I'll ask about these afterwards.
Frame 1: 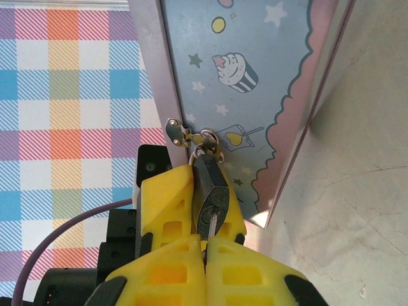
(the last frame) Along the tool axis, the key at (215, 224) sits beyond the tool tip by 0.7 inches.
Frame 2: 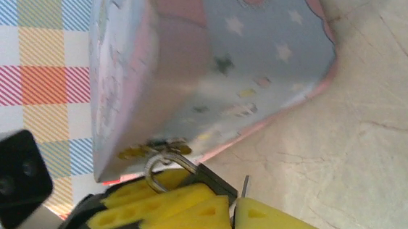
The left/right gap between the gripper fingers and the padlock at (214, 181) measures 0.4 inches to the left.
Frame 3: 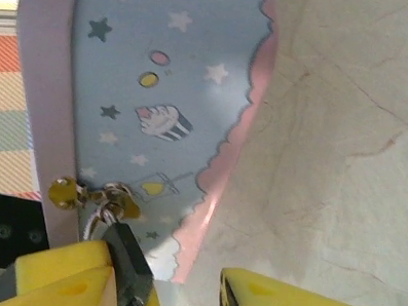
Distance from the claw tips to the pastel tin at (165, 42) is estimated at 2.6 inches.
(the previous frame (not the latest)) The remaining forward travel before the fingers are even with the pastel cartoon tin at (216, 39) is 0.7 inches.
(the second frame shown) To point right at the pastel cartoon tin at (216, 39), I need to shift 0.2 inches to the left and 2.1 inches up.
